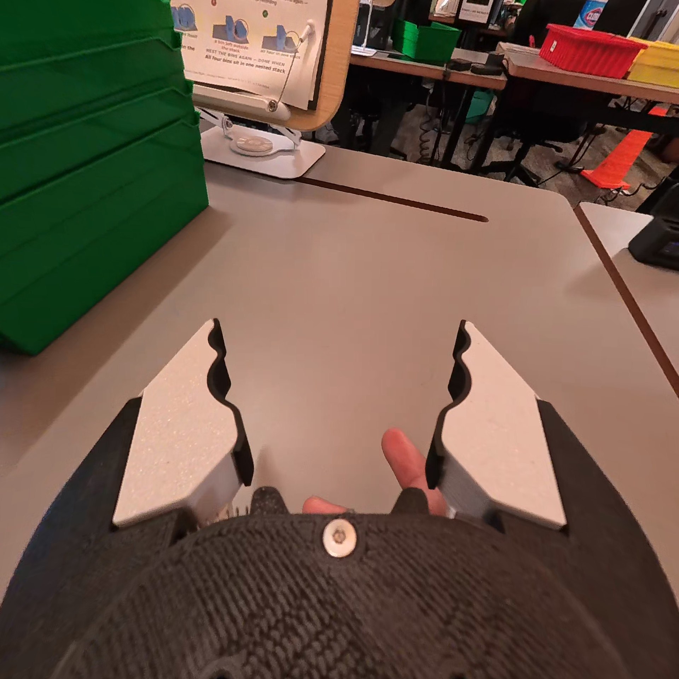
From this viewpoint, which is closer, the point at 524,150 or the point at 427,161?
the point at 524,150

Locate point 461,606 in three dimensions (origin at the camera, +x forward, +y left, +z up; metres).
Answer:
(0.042, -0.018, -0.040)

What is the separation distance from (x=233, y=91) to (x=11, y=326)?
350mm

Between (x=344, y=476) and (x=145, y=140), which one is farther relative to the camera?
(x=145, y=140)

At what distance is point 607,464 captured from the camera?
0.717 ft

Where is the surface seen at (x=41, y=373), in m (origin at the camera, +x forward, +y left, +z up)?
(0.218, 0.228, -0.026)

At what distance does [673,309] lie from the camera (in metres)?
0.352

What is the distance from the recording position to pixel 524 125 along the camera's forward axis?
1698mm

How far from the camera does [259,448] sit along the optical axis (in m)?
0.201

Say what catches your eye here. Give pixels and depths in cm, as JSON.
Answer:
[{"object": "white stand", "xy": [264, 158], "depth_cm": 49.0}, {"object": "instruction board", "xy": [257, 44], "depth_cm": 33.9}, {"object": "grey table", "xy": [367, 257], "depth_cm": 35.2}]

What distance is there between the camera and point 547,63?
1.252 m

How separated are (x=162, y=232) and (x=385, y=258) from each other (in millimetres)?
257

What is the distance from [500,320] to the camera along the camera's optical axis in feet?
1.002

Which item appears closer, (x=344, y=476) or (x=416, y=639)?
(x=416, y=639)

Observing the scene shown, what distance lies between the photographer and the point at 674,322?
33.6cm

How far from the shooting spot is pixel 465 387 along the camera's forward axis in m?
0.091

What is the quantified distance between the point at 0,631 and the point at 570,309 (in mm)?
432

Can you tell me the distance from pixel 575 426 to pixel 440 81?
1.596 m
